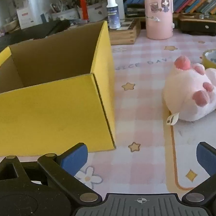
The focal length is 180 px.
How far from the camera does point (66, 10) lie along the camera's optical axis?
760mm

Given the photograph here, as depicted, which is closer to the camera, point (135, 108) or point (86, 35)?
point (135, 108)

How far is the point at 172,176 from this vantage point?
0.630 feet

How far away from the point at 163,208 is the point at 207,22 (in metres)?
0.582

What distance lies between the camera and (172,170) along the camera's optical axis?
0.646ft

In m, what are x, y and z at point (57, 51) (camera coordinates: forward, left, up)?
(0.363, 0.109, 0.116)

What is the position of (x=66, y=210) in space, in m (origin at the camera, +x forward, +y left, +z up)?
(0.056, 0.016, -0.036)

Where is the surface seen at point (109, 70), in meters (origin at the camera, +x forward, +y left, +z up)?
(0.303, -0.002, 0.064)

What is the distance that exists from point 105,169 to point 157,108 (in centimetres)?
12.9

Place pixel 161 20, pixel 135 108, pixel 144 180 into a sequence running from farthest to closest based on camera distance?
1. pixel 161 20
2. pixel 135 108
3. pixel 144 180

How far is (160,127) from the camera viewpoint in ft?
0.828

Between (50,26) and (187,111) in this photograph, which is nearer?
(187,111)

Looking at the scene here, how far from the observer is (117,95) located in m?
0.328

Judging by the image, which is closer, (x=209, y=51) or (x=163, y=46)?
(x=209, y=51)

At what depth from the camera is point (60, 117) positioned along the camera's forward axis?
0.200 metres

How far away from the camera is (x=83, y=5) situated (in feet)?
1.983

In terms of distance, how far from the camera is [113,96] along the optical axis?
0.298 m

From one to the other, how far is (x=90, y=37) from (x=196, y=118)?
248 millimetres

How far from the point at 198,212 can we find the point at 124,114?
241 millimetres

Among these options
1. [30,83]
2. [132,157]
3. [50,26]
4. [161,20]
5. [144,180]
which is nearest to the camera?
[144,180]

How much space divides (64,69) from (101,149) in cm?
22.5

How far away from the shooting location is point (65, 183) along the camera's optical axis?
0.073m

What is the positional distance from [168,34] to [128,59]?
0.560 ft
